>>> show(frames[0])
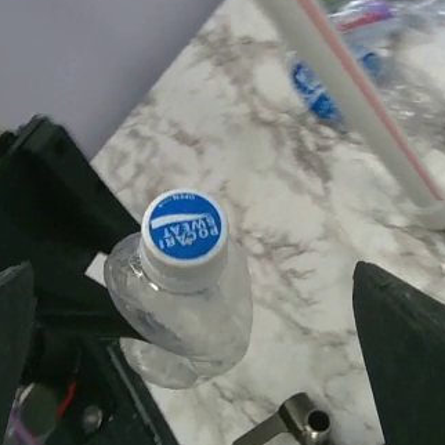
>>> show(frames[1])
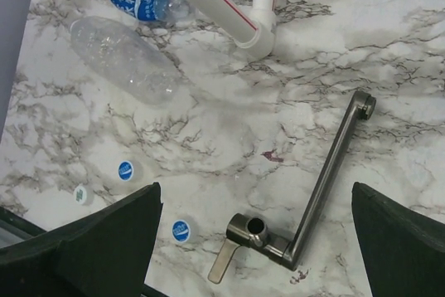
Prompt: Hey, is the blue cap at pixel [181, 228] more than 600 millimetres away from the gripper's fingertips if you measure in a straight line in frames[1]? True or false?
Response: False

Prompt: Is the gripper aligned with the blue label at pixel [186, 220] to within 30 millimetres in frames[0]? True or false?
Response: True

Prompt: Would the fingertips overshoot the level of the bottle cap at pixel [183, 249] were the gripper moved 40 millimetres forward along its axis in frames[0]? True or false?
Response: True

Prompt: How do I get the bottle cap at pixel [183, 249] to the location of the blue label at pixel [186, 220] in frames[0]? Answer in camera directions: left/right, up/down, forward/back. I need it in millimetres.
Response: Right 1 millimetre; up 9 millimetres; forward 3 millimetres

